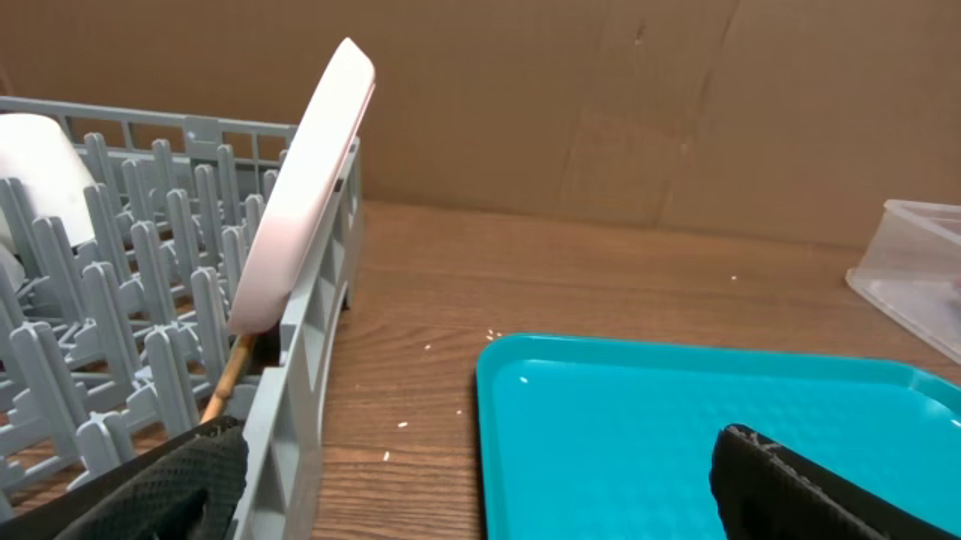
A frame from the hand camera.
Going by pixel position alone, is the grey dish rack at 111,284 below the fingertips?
no
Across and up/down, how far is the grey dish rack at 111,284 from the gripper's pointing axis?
20.3 centimeters left, then 5.1 centimeters down
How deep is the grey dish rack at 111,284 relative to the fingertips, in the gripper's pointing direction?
~16.3 centimeters
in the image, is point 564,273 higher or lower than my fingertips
higher
